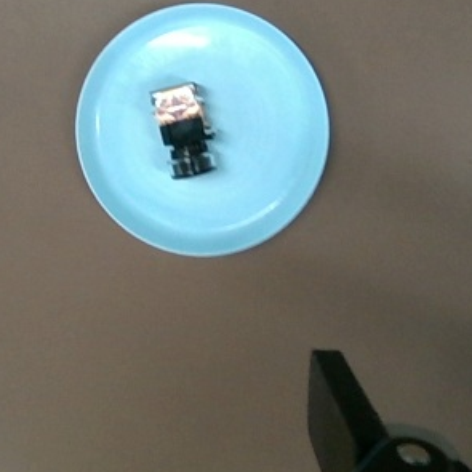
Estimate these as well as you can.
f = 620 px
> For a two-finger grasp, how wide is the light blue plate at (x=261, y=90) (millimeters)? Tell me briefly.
The light blue plate at (x=261, y=90) has a width of 186 mm.
